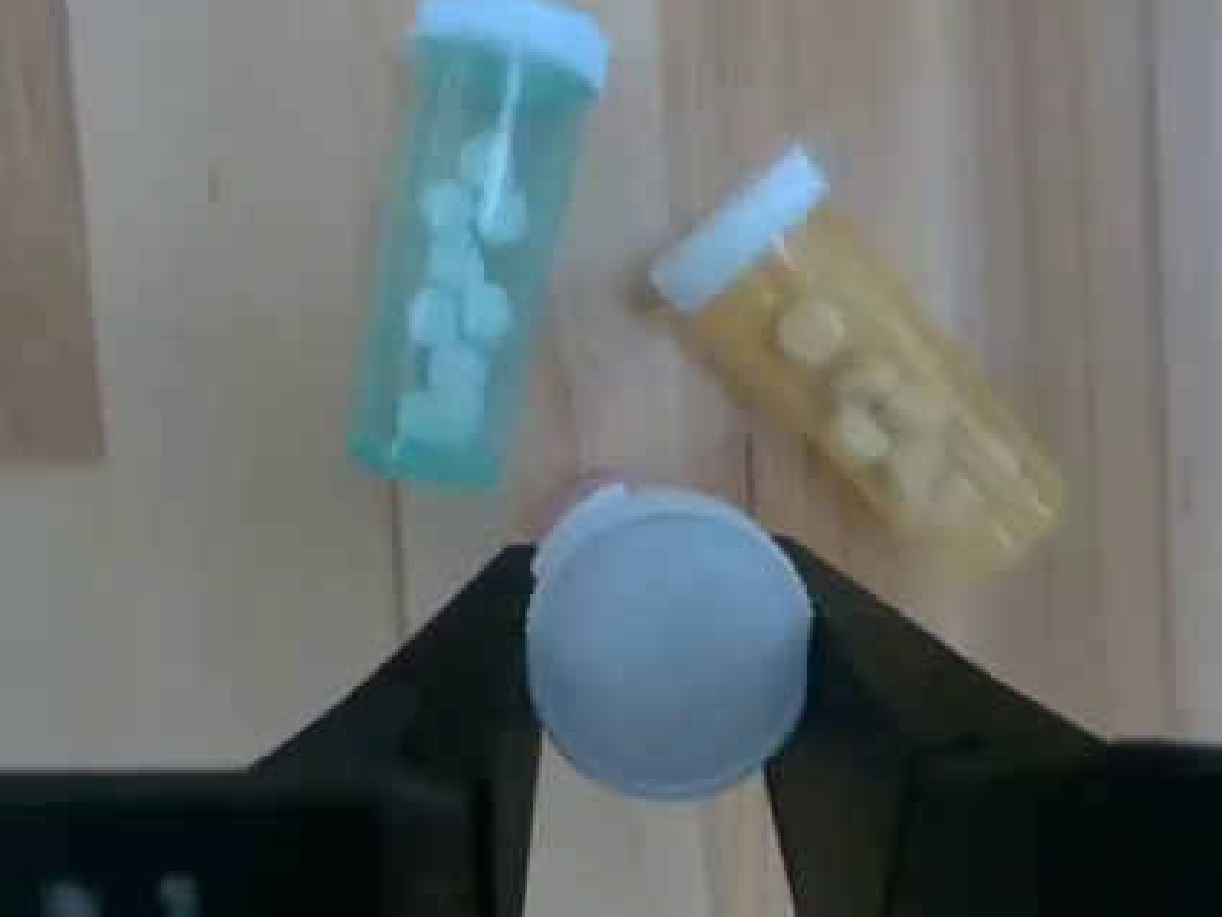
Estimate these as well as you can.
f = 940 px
Would you say the white-capped bottle at column 661, row 641 is wider than 10 mm?
Answer:
Yes.
